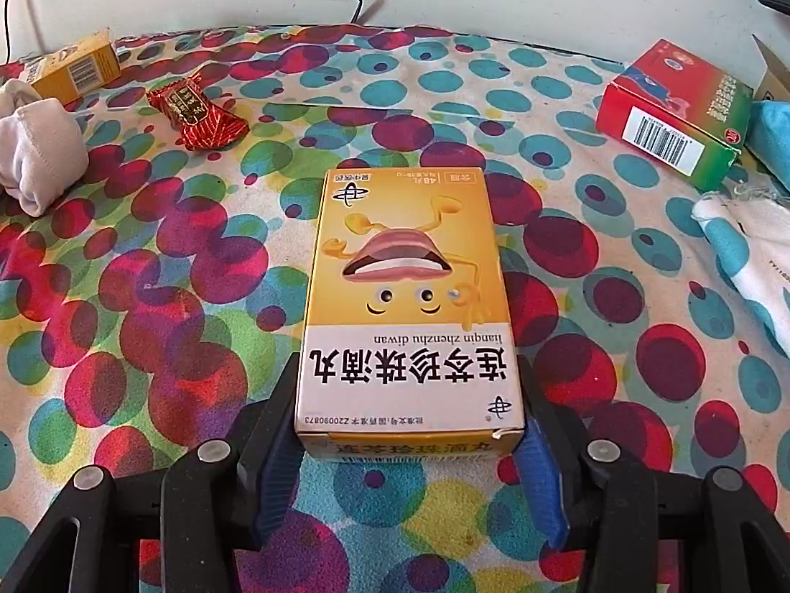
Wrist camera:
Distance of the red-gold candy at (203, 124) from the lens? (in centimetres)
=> 18.7 cm
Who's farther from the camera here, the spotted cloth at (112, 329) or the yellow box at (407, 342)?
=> the spotted cloth
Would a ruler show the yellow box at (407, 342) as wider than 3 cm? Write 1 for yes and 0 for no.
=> 1
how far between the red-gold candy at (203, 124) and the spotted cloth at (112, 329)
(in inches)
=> 4.1 in
